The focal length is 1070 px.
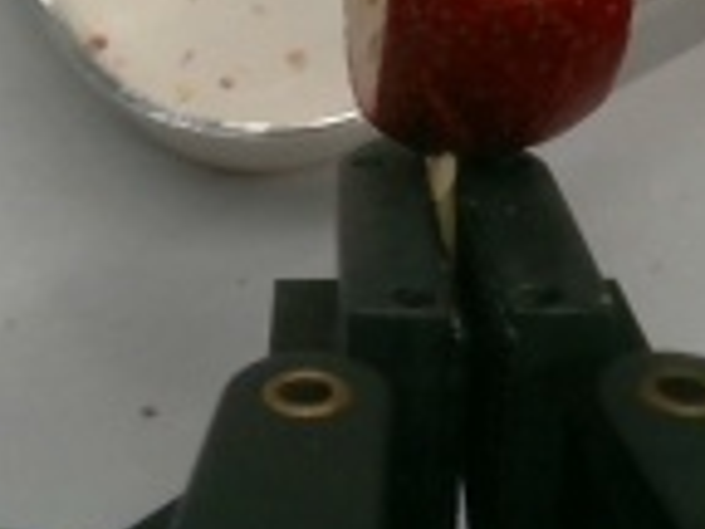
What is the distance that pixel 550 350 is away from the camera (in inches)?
2.96

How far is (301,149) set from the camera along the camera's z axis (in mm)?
140

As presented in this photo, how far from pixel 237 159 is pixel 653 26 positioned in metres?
0.08

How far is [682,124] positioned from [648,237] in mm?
23

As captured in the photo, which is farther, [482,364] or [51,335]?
[51,335]

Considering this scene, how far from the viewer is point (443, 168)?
0.10 m

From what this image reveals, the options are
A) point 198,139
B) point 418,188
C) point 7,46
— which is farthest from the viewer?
point 7,46

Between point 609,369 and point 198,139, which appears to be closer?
point 609,369

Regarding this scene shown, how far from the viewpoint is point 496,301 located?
77 mm

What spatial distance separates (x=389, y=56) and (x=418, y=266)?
0.02 m

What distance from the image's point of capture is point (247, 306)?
0.470ft

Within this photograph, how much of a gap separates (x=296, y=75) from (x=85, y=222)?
0.128 ft

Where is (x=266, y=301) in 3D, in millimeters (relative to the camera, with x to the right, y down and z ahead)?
(-12, 5, 144)

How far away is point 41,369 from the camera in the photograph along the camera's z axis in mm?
136

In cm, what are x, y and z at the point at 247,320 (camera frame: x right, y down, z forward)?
(-1.4, 0.7, 14.2)

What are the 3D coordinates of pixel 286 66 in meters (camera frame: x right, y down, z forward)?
(-0.010, -0.030, 0.161)

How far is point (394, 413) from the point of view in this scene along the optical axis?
71 mm

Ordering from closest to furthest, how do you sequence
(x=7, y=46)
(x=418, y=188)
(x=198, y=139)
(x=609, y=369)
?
(x=609, y=369)
(x=418, y=188)
(x=198, y=139)
(x=7, y=46)

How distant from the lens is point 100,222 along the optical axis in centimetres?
14.7

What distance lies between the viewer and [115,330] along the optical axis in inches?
5.48

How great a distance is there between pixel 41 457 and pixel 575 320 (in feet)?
0.26

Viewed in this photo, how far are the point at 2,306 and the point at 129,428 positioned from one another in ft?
0.08

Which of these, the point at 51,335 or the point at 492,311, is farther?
the point at 51,335
